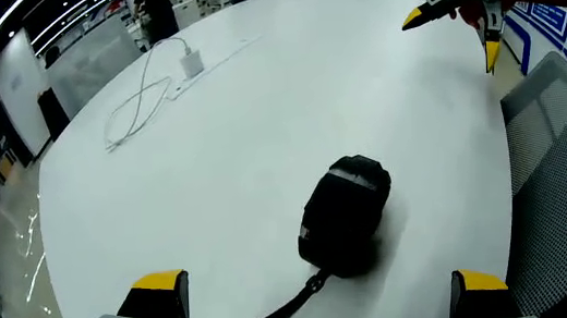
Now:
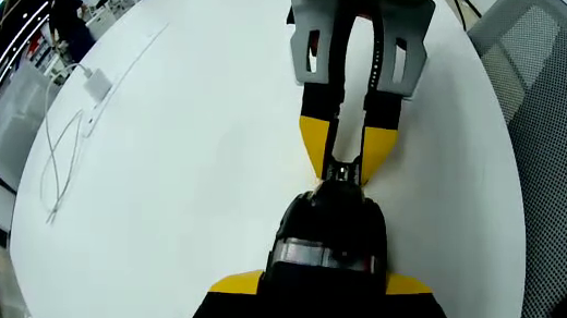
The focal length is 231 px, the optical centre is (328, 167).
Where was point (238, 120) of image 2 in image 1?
[312, 120]
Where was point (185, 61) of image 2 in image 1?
[277, 68]
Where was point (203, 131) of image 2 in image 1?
[284, 120]
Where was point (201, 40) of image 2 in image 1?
[292, 56]
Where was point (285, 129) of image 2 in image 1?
[344, 134]
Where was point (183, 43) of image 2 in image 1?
[276, 53]
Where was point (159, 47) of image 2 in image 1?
[254, 50]
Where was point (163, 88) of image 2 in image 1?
[255, 82]
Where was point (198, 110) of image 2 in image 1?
[283, 106]
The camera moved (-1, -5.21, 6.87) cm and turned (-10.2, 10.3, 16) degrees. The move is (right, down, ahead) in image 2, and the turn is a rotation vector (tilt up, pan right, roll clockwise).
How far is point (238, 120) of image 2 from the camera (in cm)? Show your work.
Match in image 1: (312, 120)
Lens distortion: too large to triangulate
Depth ≈ 20.3 cm
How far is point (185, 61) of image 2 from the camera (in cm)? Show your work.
Match in image 1: (277, 68)
Lens distortion: too large to triangulate
Depth ≈ 25.7 cm
